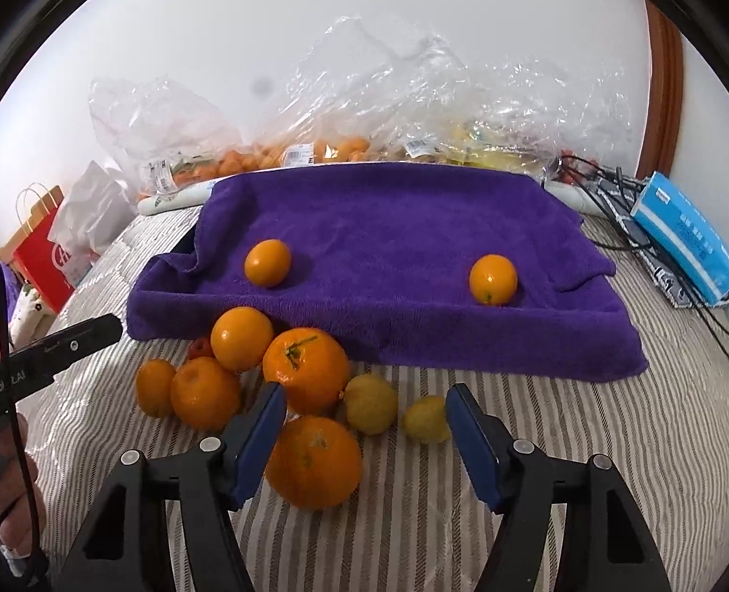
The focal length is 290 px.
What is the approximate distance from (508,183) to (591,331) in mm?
196

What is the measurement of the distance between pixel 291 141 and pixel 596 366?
17.13 inches

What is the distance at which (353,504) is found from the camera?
0.108 m

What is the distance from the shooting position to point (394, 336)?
5.85 inches

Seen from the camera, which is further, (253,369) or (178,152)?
(178,152)

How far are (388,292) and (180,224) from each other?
30.8 cm

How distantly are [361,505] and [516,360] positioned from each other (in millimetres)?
110

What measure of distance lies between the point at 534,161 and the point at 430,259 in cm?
18.2

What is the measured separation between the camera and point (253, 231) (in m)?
0.271

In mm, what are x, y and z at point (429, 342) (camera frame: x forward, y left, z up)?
(147, -34, -24)

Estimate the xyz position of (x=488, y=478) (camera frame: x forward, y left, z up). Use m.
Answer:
(0.060, -0.033, -0.047)

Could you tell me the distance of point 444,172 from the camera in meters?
0.277

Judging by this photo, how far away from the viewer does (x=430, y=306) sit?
0.453ft

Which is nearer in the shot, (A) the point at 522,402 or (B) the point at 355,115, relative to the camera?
(A) the point at 522,402

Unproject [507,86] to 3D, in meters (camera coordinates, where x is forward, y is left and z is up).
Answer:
(0.260, -0.174, 0.262)

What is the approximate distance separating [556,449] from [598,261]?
125 millimetres

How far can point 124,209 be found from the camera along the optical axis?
0.424 meters

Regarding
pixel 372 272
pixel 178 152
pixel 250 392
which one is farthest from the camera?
pixel 178 152

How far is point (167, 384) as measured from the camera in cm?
13.3

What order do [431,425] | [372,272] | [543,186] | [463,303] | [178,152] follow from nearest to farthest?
[431,425]
[463,303]
[372,272]
[543,186]
[178,152]

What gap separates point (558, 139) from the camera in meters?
0.283

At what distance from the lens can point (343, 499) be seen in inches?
3.87

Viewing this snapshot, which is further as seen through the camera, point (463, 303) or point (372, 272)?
point (372, 272)
